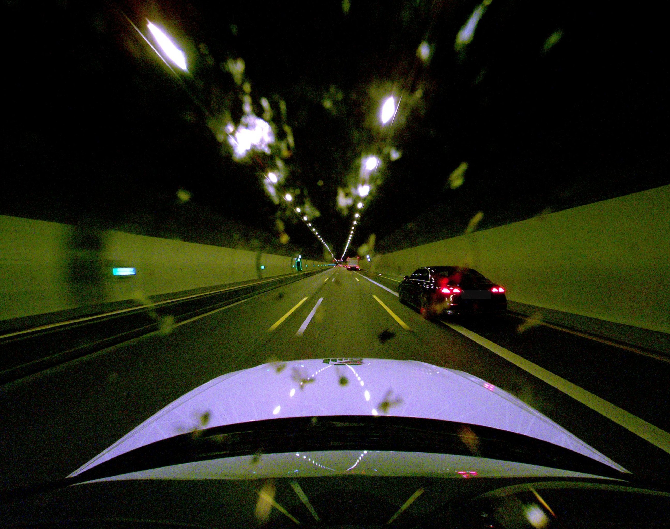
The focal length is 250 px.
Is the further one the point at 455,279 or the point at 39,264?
the point at 39,264

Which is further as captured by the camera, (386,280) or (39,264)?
(386,280)

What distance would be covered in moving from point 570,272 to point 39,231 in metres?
16.8

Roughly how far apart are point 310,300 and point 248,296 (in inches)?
135

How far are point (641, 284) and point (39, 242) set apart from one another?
16978 mm

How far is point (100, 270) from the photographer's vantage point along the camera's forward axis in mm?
10421

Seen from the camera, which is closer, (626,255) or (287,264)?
(626,255)

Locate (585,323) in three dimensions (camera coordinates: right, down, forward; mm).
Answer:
(5972, 1452, 6091)

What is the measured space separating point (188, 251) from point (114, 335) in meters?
12.5

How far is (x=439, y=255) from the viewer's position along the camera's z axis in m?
17.4

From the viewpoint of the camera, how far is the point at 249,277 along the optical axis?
26277 millimetres

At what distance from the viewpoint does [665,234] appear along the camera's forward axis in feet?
17.1

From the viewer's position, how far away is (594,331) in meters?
5.34

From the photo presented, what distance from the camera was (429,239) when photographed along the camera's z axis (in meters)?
18.3

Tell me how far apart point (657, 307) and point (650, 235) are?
5.02ft

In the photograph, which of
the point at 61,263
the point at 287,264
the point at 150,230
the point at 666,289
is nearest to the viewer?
the point at 666,289

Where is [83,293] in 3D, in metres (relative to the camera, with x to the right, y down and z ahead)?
(-9.75, 1.13, 9.54)

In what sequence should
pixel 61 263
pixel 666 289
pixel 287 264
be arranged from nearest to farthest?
pixel 666 289, pixel 61 263, pixel 287 264

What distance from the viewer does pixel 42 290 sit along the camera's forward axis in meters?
8.29

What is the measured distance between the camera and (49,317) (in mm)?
7246

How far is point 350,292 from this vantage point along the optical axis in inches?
533

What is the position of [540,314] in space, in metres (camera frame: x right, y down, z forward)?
(5.78, 1.45, 7.22)

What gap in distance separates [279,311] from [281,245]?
99.6 ft
